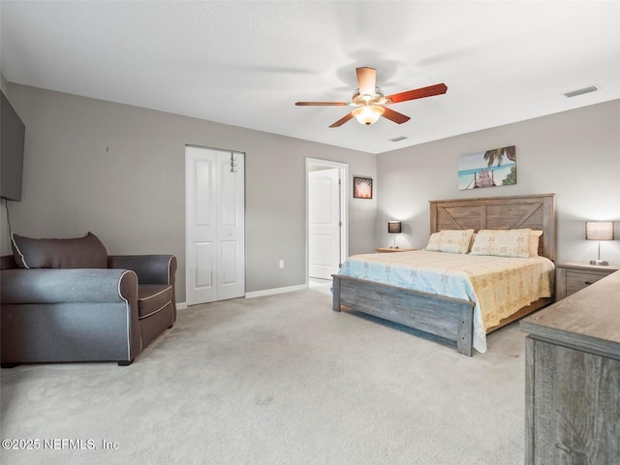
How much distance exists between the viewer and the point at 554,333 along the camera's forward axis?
2.52 feet

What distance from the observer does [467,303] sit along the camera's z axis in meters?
2.52

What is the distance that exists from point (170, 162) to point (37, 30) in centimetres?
176

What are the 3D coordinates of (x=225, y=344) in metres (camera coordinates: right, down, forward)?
(-0.74, 0.98, 2.73)

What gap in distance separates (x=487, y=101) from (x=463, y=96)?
36cm

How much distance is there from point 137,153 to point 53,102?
859 millimetres

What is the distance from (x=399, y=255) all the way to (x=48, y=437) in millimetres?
3530

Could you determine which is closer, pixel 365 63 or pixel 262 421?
pixel 262 421

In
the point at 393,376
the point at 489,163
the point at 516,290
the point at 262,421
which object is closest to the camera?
the point at 262,421

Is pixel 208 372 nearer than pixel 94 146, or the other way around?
pixel 208 372

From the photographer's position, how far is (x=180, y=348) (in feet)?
8.67

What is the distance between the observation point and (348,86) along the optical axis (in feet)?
10.3

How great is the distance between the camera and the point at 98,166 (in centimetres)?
344

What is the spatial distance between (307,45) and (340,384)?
2473mm

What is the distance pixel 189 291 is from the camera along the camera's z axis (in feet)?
13.2

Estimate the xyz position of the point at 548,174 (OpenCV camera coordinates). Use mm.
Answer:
(3050, -736, 3990)

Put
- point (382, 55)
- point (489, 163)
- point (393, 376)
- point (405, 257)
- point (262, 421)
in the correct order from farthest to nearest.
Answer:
point (489, 163)
point (405, 257)
point (382, 55)
point (393, 376)
point (262, 421)

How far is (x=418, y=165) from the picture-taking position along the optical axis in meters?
5.43

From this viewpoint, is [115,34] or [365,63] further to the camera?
[365,63]

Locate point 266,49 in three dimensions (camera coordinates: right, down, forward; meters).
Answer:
(-0.34, -1.45, 2.48)

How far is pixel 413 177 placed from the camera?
18.1 ft

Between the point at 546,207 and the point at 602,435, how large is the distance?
13.3ft

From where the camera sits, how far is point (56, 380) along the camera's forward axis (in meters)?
2.10
